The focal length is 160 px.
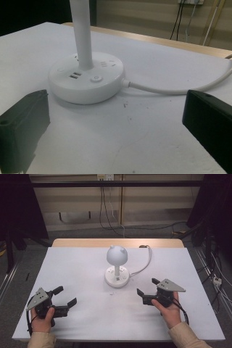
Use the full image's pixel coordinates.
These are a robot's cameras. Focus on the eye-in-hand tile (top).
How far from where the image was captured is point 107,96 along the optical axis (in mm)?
211

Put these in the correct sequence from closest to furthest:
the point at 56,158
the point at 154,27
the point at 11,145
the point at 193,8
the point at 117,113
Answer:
the point at 11,145 < the point at 56,158 < the point at 117,113 < the point at 193,8 < the point at 154,27

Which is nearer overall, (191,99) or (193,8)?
(191,99)

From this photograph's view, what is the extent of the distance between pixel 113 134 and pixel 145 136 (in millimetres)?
35

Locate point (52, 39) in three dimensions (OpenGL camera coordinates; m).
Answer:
(-0.175, 0.131, -0.418)

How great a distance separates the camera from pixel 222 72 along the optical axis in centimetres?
28.3

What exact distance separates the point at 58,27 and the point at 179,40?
1.14m

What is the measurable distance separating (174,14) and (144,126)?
1.34 m

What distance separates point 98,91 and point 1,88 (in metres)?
0.17

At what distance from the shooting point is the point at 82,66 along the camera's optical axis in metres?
0.23

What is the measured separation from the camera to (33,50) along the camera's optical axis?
35.8 cm

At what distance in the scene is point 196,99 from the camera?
8.5 centimetres

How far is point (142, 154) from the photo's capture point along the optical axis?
158mm

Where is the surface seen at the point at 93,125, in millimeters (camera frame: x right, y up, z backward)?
(-27, -45, -185)

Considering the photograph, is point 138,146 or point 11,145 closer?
point 11,145

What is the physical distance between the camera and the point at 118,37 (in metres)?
0.42

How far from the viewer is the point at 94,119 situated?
7.59 inches
